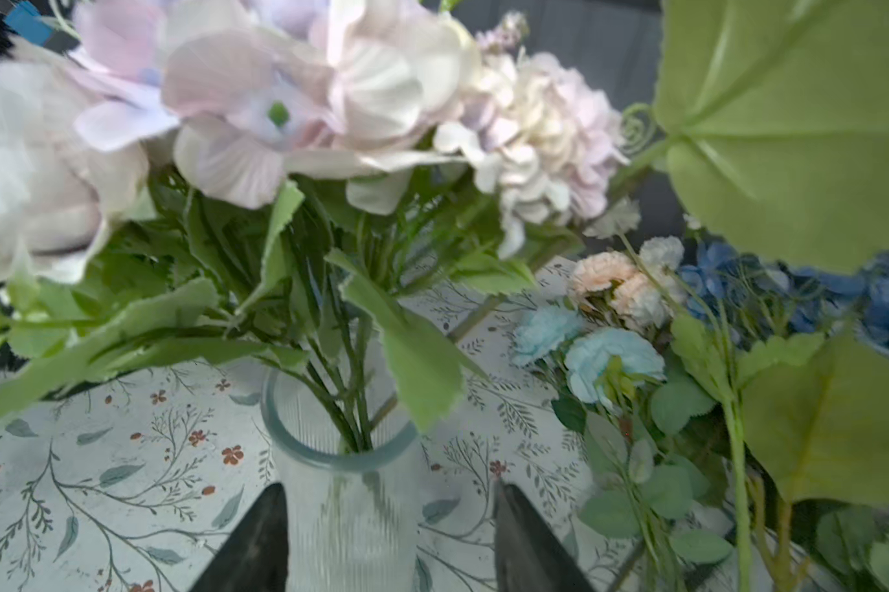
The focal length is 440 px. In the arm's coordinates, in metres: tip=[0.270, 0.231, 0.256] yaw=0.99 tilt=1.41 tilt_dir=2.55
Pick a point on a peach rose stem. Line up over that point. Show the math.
Peach rose stem: pixel (561, 244)
Going straight down, the gripper lands: below the image
Offset right in the image ≈ 0.049 m
Offset up in the image ≈ 0.058 m
Image right, in the arm's axes = (cos(yaw), sin(yaw)) = (cos(0.99), sin(0.99)) = (0.549, 0.836)
Image up, in the arm's axes = (-sin(yaw), cos(yaw)) = (-0.836, 0.549)
Move = offset right × image right + offset up × image up = 0.049 × (0.549, 0.836) + 0.058 × (-0.836, 0.549) = (-0.022, 0.073) m
Target = tip + move = (0.270, 0.231) + (-0.022, 0.073) = (0.248, 0.304) m
Length of the move = √((-0.022)² + 0.073²) = 0.076 m
Lined up before the move (within 0.02 m)? 0.076 ≥ 0.02, so no
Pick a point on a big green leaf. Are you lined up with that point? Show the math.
Big green leaf: pixel (845, 433)
Going straight down, the gripper lands: below the image
Offset right in the image ≈ 0.306 m
Offset up in the image ≈ 0.117 m
Image right, in the arm's axes = (cos(yaw), sin(yaw)) = (cos(0.99), sin(0.99)) = (0.549, 0.836)
Image up, in the arm's axes = (-sin(yaw), cos(yaw)) = (-0.836, 0.549)
Move = offset right × image right + offset up × image up = 0.306 × (0.549, 0.836) + 0.117 × (-0.836, 0.549) = (0.070, 0.320) m
Target = tip + move = (0.270, 0.231) + (0.070, 0.320) = (0.340, 0.551) m
Length of the move = √(0.070² + 0.320²) = 0.328 m
Lined up (within 0.02 m)? 0.328 ≥ 0.02, so no
